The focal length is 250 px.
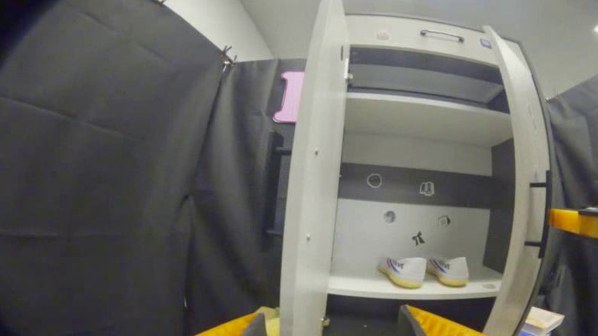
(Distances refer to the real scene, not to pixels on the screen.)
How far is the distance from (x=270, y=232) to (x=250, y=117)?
2.093 ft

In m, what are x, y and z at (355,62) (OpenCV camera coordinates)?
(0.148, -0.346, 0.628)

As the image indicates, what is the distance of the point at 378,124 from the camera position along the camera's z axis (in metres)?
0.704

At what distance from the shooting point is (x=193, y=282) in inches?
41.25

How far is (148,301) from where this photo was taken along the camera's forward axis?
750 mm

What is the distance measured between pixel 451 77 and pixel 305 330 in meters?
0.789

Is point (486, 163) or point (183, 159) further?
point (183, 159)

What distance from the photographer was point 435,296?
41.5cm

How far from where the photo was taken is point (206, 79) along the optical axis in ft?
3.769

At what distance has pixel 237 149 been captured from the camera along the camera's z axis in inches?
45.80

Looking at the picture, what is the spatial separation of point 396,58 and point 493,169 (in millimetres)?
537

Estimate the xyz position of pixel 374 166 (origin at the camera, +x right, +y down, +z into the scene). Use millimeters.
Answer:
(247, -7, 781)

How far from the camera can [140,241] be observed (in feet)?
2.607

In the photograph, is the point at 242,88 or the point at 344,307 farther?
the point at 242,88

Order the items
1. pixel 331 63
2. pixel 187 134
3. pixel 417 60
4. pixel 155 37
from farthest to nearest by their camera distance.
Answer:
pixel 187 134
pixel 155 37
pixel 417 60
pixel 331 63

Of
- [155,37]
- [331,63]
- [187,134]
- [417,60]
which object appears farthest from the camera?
[187,134]

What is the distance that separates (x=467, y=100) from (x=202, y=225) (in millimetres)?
1277

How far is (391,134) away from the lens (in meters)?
0.778

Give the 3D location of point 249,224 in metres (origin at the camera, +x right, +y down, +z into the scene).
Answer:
(-0.231, 0.284, 1.069)

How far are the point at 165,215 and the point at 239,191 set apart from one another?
36.3 centimetres

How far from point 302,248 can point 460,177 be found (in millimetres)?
712

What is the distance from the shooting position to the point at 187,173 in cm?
108.6

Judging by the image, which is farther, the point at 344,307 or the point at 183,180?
the point at 183,180
